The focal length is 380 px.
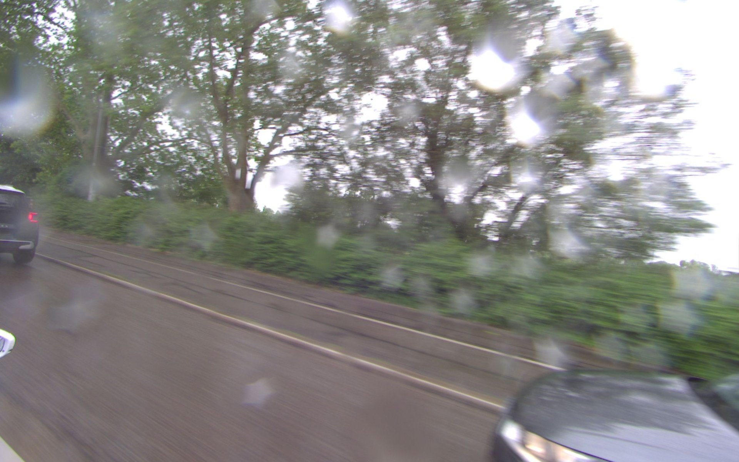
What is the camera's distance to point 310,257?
1004 cm

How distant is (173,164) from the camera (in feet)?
59.4

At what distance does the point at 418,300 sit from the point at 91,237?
1443 cm

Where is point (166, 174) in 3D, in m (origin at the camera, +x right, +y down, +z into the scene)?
(-9.22, -2.90, 17.09)

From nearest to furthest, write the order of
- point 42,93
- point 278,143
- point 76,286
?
point 76,286
point 278,143
point 42,93

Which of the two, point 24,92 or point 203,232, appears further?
point 24,92

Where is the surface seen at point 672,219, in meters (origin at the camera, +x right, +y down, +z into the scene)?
(5.70, -0.40, 7.19)

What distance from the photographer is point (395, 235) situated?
9.78 m

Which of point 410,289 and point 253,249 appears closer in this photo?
point 410,289

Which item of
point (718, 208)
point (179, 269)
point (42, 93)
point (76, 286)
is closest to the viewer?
point (76, 286)

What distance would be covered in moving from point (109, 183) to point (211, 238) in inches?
420

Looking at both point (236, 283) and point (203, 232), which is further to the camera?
point (203, 232)

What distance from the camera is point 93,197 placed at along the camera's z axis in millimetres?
17900

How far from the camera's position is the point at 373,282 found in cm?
945

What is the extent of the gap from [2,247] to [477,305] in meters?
9.43

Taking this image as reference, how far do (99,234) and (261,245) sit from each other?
355 inches

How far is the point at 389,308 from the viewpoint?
27.5 feet

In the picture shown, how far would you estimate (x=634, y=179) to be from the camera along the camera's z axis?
36.7 ft

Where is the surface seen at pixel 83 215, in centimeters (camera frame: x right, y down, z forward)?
(-1240, -107, 1635)

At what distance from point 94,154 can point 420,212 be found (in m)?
19.2

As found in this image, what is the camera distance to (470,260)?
321 inches

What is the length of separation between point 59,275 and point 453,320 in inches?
318

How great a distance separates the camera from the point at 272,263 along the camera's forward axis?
36.7 ft
